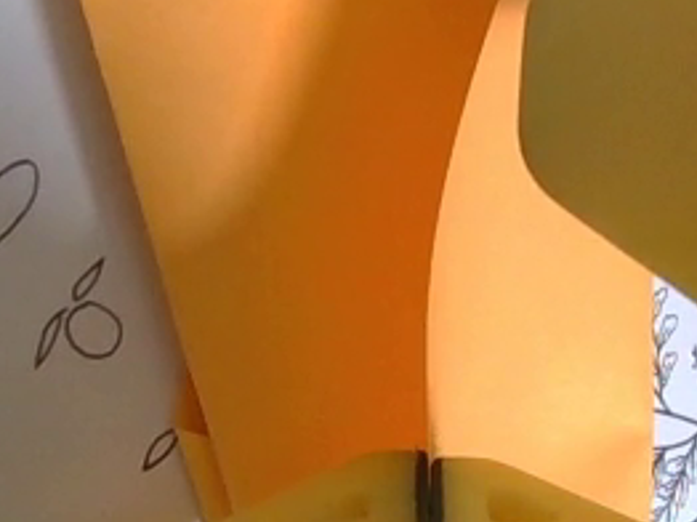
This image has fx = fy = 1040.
Q: How far does the spot at <623, 280> lie from the point of view of this shot? (in cm)
A: I'd estimate 12.2cm.
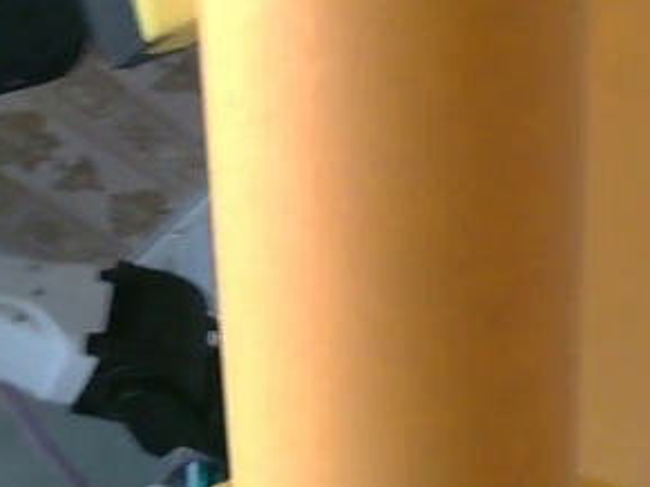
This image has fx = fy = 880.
Q: How far does the spot at <18, 405> lie from the point of view of this shot? (in cm)
A: I'd estimate 90.5cm.
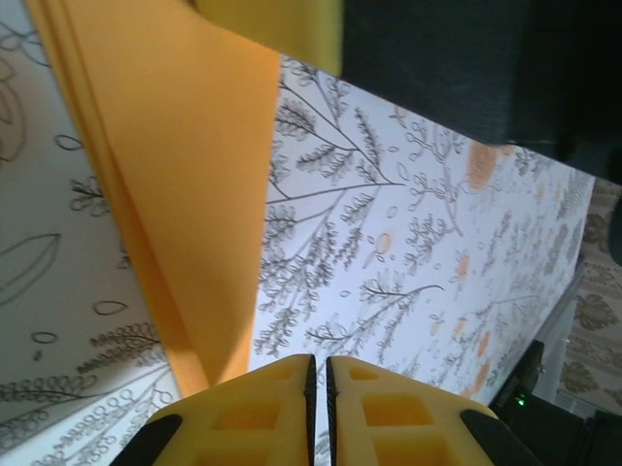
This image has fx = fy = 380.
Q: How far does the spot at <83, 111> lie from the point of view of this shot? (in cm)
A: I'd estimate 7.3cm.
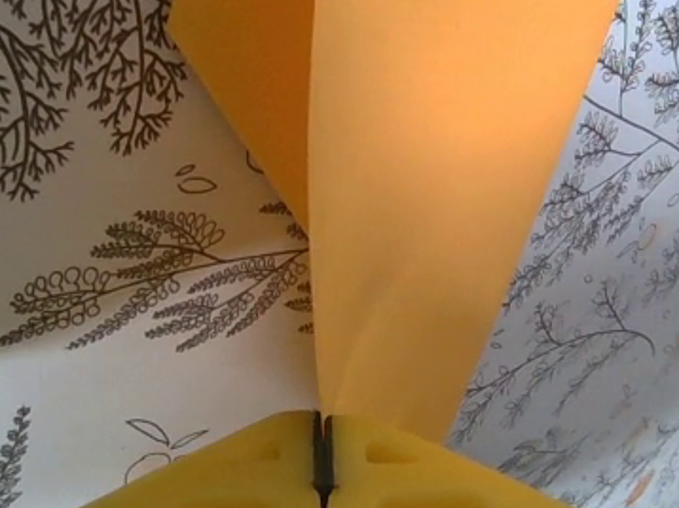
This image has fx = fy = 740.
Q: How far does the spot at <272, 463> lie from the point of view of this shot? (in cm)
A: I'd estimate 8.0cm.
